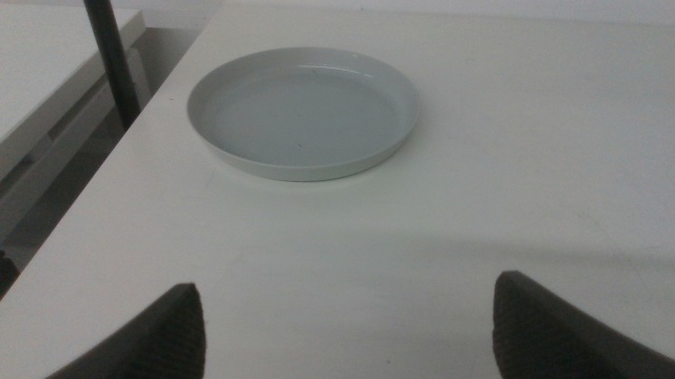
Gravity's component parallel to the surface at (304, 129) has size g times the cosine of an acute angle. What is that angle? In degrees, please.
~89 deg
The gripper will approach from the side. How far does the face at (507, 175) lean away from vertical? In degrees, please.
~90 deg
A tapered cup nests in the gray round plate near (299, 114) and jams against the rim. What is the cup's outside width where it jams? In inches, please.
~7.0 inches
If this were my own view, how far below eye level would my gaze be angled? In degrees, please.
~40 deg
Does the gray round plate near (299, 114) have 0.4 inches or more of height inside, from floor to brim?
yes
